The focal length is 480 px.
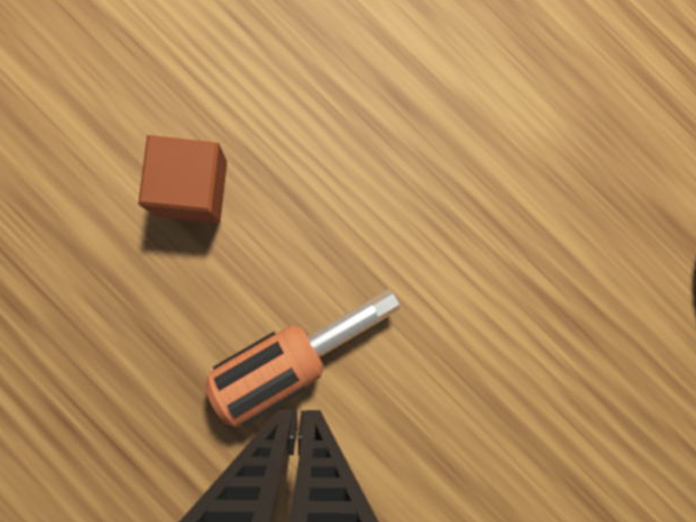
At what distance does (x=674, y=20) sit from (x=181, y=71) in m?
0.229

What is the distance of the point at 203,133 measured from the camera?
7.93 inches

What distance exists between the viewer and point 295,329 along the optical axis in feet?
0.595

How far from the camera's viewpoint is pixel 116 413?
18.7 cm

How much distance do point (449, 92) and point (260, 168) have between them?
91mm

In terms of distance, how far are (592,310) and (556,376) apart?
0.107 ft

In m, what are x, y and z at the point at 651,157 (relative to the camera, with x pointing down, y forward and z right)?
(-0.047, 0.224, 0.137)

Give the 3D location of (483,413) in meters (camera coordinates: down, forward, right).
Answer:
(0.064, 0.205, 0.056)

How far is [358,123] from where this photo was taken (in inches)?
8.26

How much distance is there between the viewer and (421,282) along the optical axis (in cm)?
20.7

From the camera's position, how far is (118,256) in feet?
0.633

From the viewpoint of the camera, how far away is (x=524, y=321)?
0.690ft

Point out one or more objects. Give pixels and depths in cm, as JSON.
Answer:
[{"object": "screwdriver", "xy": [284, 363], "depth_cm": 17.3}, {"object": "cube", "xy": [183, 179], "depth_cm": 17.3}]

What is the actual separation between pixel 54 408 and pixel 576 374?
215 millimetres

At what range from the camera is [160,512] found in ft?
0.610
